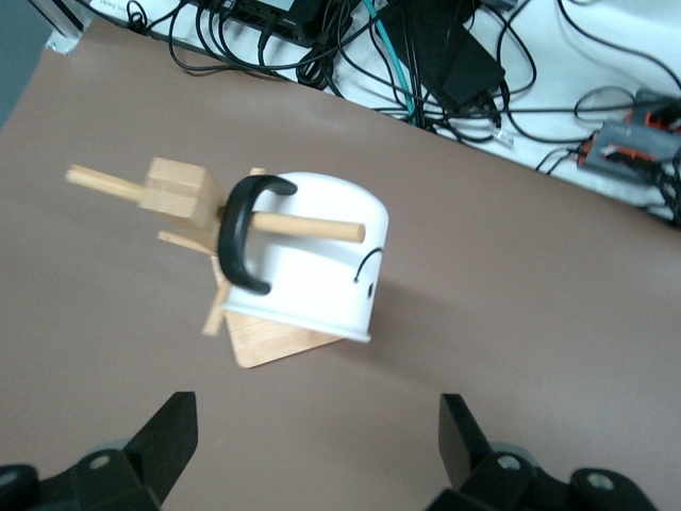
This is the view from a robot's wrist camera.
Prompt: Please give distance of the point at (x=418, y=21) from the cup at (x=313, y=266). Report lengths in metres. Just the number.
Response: 0.481

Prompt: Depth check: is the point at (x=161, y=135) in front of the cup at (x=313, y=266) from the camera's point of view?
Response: no

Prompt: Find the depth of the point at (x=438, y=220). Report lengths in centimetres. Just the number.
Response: 53.0

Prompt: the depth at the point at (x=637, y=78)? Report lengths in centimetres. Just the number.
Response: 56.9

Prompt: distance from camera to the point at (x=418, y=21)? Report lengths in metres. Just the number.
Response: 0.557

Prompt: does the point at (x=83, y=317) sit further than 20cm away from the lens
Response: yes

